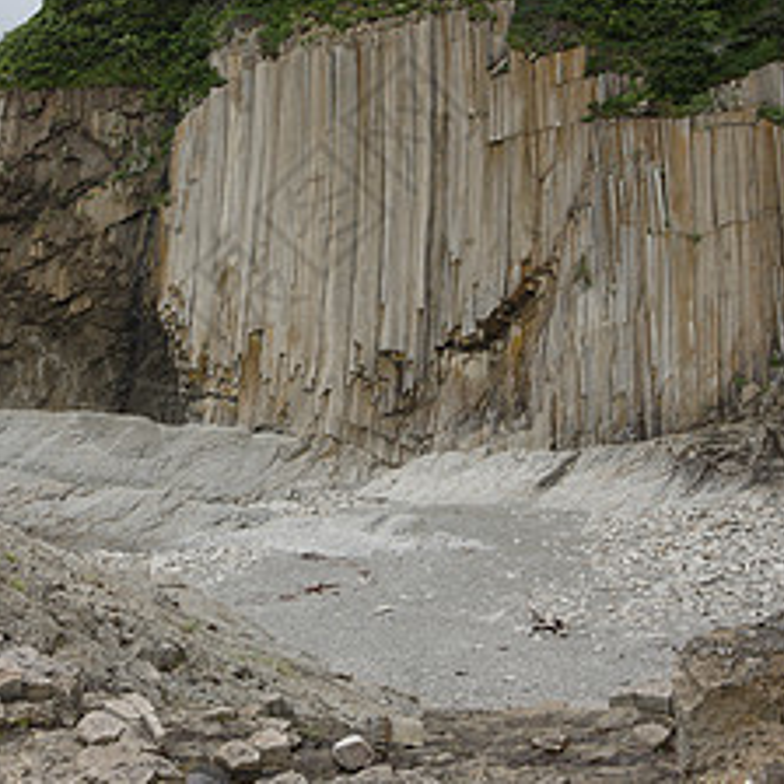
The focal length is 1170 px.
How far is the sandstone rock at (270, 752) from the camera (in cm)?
748.2
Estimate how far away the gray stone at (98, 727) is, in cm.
726.6
